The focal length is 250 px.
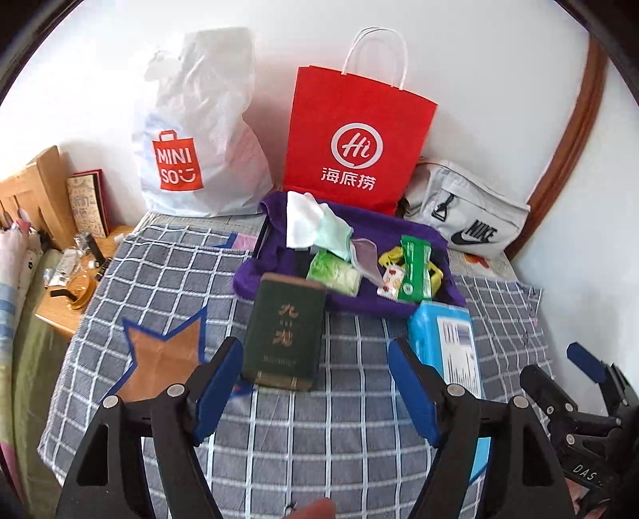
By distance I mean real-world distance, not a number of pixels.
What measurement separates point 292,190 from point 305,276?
0.184 metres

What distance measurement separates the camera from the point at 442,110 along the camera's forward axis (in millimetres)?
383

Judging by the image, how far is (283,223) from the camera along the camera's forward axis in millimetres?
414

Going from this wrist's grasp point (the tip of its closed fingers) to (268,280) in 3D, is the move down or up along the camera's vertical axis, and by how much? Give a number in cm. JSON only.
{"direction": "up", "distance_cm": 3.1}

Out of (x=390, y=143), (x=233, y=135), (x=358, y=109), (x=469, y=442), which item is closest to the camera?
(x=469, y=442)

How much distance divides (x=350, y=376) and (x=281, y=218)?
0.280 meters

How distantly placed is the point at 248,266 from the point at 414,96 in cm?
36.2

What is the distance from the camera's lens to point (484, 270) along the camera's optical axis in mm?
481

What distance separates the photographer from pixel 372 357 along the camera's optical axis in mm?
309

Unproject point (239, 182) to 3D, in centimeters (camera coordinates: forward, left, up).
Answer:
(35.7, 12.1, 15.1)

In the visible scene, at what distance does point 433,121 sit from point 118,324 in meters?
0.680

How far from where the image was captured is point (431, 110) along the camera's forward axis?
29.6 cm

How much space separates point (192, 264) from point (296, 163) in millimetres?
242

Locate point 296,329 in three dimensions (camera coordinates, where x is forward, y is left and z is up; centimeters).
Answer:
(24.7, 1.9, -5.4)

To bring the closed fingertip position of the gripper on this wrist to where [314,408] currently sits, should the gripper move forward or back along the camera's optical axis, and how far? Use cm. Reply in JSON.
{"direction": "forward", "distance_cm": 12.3}

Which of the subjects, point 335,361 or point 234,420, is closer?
point 234,420

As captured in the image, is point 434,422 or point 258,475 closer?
point 434,422

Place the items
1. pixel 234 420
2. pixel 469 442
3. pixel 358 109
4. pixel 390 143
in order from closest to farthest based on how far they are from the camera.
pixel 469 442 < pixel 234 420 < pixel 358 109 < pixel 390 143

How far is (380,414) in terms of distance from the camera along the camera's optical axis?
260 millimetres

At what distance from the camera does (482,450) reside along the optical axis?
202 millimetres

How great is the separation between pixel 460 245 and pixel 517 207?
19.4cm

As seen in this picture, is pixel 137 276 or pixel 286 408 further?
pixel 137 276

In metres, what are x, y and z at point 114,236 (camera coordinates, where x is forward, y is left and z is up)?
(0.559, 0.620, 0.127)

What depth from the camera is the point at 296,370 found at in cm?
22.1

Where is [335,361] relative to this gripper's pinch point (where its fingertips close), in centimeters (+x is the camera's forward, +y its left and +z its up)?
(16.9, -2.6, -7.2)

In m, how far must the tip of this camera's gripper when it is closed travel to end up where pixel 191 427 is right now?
0.083

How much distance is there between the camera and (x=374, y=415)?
0.849 ft
